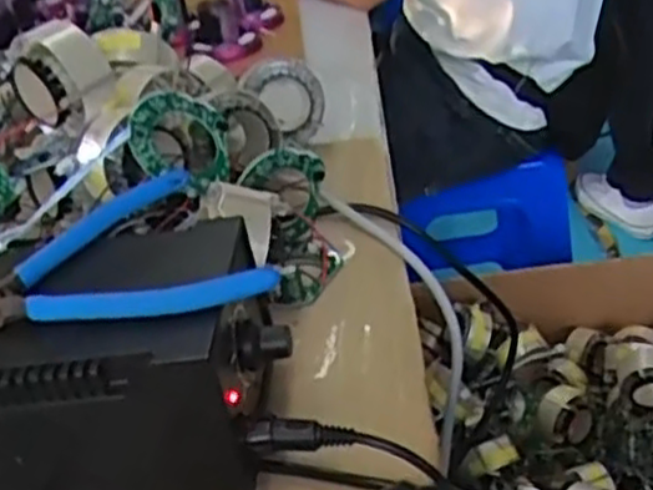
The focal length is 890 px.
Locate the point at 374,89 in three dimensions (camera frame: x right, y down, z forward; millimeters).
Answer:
(45, -143, 826)

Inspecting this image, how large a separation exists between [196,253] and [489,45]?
767mm

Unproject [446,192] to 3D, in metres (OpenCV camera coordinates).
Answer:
(0.171, -0.074, 1.259)

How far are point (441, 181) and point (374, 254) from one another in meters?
0.69

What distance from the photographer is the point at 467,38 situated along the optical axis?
3.625 ft

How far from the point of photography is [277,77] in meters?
0.69

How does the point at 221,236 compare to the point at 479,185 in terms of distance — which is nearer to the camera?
the point at 221,236

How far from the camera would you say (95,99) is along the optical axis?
56.0 cm

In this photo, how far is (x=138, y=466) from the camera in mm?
381

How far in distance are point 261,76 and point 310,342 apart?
27.6cm

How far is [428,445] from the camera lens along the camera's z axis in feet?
1.42

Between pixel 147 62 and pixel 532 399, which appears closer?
pixel 147 62

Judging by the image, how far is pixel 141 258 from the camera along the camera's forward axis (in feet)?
1.39

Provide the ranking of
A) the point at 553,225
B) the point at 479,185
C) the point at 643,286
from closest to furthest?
the point at 643,286
the point at 479,185
the point at 553,225

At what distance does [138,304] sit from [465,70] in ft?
2.83

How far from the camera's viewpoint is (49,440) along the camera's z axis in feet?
1.22

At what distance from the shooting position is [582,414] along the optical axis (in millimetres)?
956

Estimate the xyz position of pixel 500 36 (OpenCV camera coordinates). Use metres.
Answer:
(0.211, -0.252, 1.075)

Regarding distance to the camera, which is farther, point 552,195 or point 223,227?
point 552,195

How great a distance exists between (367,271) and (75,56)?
0.22 m

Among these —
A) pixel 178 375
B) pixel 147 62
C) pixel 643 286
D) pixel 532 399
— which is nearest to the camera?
pixel 178 375

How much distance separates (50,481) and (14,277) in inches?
3.54

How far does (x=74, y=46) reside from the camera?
1.806 feet
